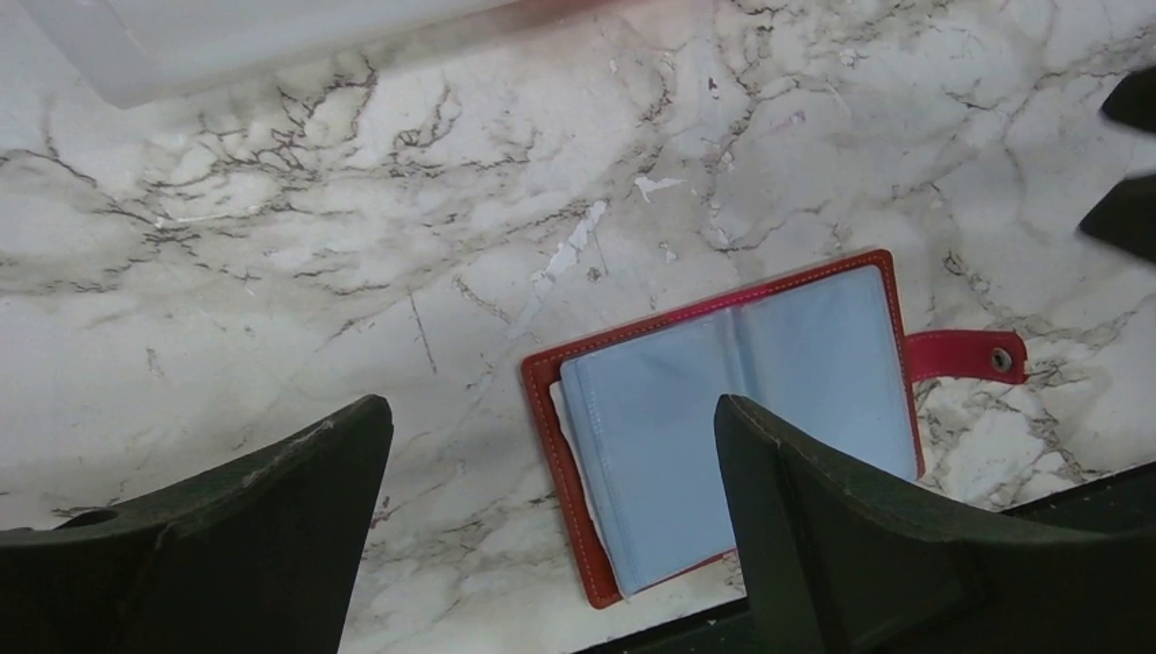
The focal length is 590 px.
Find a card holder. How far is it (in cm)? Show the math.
Pixel: (792, 341)
Edges: (555, 485), (1003, 332)
Size in the image = sqrt((1003 - 555)^2 + (485 - 332)^2) = 473 px
Real size: about 18.5 cm
Depth = focal length * real size / size in the image = 590 * 18.5 / 473 = 23.1 cm
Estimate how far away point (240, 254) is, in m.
0.188
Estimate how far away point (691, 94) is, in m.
0.220
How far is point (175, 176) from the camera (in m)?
0.181
